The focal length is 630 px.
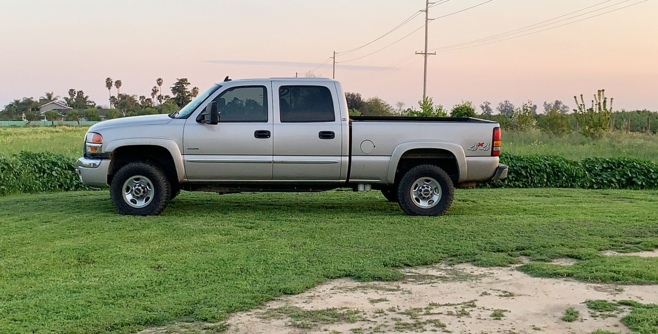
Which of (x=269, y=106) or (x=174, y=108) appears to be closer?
(x=269, y=106)

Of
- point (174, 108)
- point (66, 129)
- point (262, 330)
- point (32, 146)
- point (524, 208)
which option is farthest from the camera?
point (66, 129)

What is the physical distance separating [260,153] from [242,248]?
245 cm

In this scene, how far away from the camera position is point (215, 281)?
19.0ft

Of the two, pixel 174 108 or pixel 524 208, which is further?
pixel 174 108

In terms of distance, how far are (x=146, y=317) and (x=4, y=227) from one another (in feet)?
15.7

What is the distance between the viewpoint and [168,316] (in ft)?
15.7

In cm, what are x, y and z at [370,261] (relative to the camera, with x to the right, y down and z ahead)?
(44, 100, 665)

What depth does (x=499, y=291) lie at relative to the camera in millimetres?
5664

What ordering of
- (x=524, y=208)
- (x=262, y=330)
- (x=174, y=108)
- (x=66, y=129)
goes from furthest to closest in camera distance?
(x=66, y=129)
(x=174, y=108)
(x=524, y=208)
(x=262, y=330)

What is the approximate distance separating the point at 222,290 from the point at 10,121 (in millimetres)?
78401

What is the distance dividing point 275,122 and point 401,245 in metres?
3.02

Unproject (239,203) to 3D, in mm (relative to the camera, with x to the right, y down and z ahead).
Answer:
(-1570, 639, 11078)

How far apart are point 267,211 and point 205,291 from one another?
466 cm

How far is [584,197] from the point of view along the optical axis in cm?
1232

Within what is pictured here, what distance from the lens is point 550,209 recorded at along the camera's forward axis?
1056 cm

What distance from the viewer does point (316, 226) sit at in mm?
8750

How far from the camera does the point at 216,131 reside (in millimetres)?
9352

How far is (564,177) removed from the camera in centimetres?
1489

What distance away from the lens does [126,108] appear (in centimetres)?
7312

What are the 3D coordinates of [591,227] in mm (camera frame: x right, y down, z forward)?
(3616, 840, 8727)

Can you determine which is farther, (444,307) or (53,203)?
(53,203)

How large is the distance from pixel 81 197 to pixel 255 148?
4.07 m
